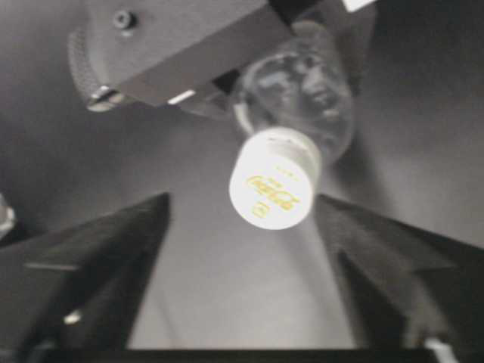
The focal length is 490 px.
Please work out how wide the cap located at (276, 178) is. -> Probably around 3.1cm.
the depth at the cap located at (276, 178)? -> Roughly 16.9cm.
